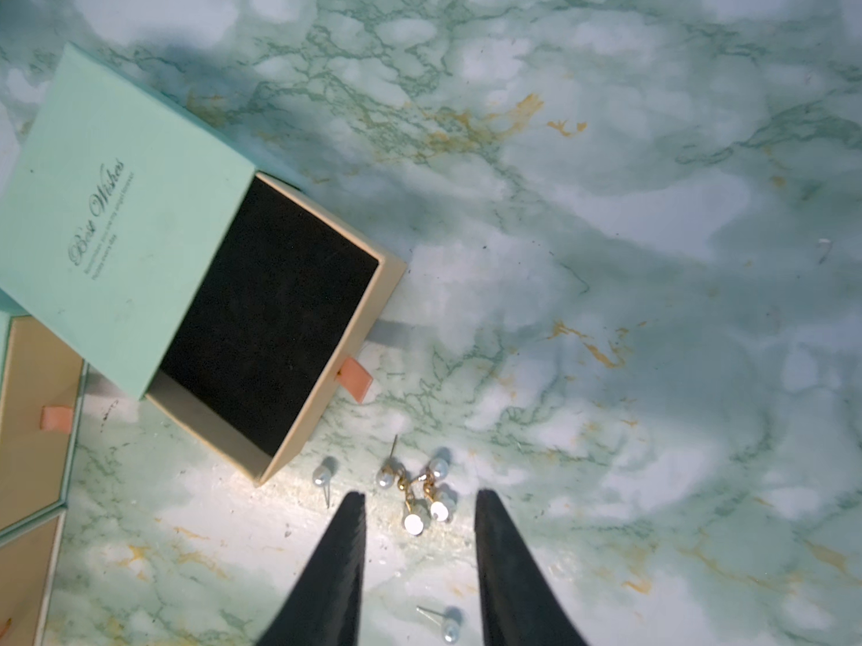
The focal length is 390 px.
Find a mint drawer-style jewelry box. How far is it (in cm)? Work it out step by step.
Pixel: (188, 272)
Opposite edges: (98, 370), (246, 158)
Apparent span = sqrt((246 - 98)^2 + (370 - 158)^2) = 259 px
Physical span: about 9.1 cm
Depth = focal length * physical span / apparent span = 390 * 9.1 / 259 = 13.7 cm
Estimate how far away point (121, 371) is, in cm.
13.9
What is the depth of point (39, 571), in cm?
18.2
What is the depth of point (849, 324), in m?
0.132
